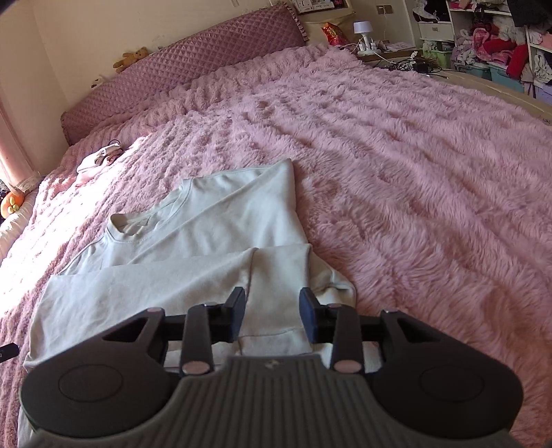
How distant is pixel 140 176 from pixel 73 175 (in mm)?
969

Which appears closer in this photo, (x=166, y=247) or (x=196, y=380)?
(x=196, y=380)

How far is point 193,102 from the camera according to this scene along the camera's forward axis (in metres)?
1.27

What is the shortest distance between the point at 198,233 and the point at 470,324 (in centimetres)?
30.3

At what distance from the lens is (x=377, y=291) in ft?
0.59

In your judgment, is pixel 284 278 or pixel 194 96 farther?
pixel 194 96

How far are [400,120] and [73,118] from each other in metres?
2.32

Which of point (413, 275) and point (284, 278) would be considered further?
point (284, 278)

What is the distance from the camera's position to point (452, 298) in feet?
0.48

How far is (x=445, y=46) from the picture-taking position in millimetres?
1426

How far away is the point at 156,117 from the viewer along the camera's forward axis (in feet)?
4.22

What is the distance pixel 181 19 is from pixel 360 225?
7.288ft

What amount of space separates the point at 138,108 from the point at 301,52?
117.8 cm

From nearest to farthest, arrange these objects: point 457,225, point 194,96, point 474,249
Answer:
point 474,249
point 457,225
point 194,96

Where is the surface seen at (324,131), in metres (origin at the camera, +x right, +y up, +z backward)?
(0.089, 0.171, -0.410)

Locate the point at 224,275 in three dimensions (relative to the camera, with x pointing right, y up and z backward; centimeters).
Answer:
(-4.4, -4.1, -23.2)

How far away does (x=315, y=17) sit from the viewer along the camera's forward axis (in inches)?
54.35

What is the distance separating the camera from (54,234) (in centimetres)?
60.8

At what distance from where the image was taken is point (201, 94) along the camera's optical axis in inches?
50.15

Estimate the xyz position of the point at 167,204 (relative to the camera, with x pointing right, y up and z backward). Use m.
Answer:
(-0.187, 0.048, -0.434)

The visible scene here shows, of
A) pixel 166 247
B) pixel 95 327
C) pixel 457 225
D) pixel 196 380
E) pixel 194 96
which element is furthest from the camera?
pixel 194 96

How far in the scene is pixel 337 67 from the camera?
0.94m

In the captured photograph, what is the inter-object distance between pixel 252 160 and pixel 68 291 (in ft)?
1.29
